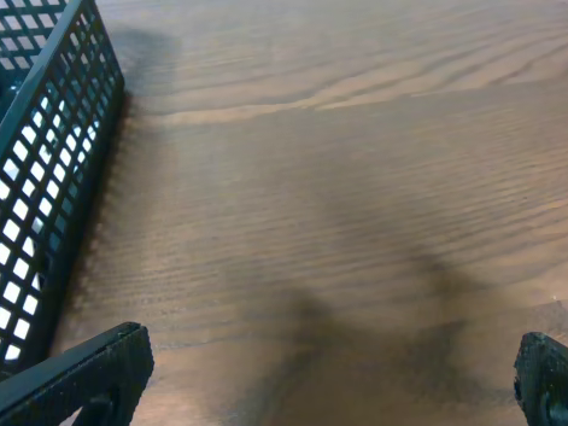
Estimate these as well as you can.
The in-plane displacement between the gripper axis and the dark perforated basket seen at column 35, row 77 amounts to 158 millimetres to the left and 52 millimetres up.
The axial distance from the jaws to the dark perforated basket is 145 millimetres.
